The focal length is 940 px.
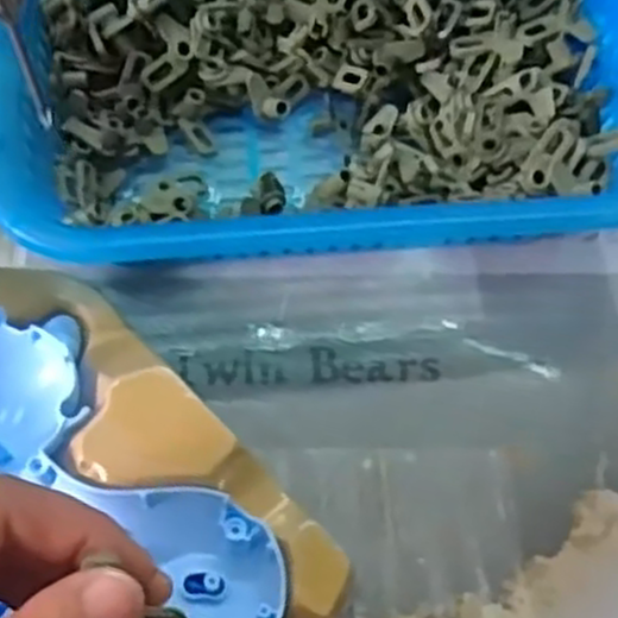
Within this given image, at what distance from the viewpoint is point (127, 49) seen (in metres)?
0.39

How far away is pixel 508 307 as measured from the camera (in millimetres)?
384

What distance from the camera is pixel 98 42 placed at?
0.38 metres

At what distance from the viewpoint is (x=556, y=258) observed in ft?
1.31

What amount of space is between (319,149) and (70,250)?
127mm

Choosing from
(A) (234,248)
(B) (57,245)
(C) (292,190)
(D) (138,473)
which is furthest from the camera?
(C) (292,190)

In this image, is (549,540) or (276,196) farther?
(276,196)

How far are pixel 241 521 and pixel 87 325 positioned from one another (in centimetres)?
9.6

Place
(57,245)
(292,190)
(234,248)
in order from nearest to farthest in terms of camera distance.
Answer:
(57,245) < (234,248) < (292,190)

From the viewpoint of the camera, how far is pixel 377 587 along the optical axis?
0.33 metres

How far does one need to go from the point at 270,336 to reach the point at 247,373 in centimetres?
1.7

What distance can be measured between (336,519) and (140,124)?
0.593 ft

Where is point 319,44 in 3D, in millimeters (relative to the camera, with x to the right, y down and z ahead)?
(4, -112, 405)

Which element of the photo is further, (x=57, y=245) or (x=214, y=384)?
(x=214, y=384)

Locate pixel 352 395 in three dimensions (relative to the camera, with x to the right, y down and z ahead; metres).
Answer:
(0.016, 0.033, 0.364)

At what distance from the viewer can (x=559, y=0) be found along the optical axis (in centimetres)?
39.8

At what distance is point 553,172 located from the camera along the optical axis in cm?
36.5

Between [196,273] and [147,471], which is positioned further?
[196,273]

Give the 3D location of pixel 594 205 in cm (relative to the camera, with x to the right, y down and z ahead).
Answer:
(10.3, -3.7, 35.6)

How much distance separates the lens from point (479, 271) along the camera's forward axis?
1.270 feet

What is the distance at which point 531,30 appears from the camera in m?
0.40

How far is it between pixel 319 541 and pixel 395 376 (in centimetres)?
10.0

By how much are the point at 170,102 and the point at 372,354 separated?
13.7 centimetres
